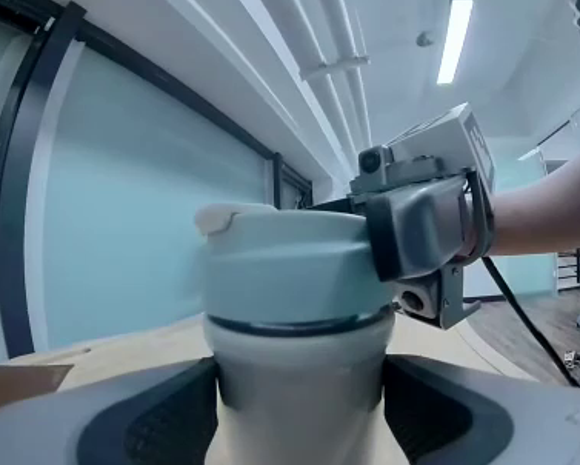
Operator: what depth is pixel [157, 347] at
A: 41.2 centimeters
B: 9.3 centimeters
C: 19.6 centimeters
D: 4.4 centimeters
Robot: A
Operator: need distance pixel [157, 347] to pixel [383, 86]
A: 1728.8 centimeters
B: 390.0 centimeters
C: 821.1 centimeters
D: 3639.6 centimeters
Robot: B
Operator: Given 42 centimeters, is pixel [97, 202] nearer the camera than that?
A: No
B: Yes
Robot: A
Operator: Estimate the distance between the camera and pixel [179, 148].
A: 481.8 centimeters
B: 113.3 centimeters
C: 233.7 centimeters
D: 55.0 centimeters
Robot: B
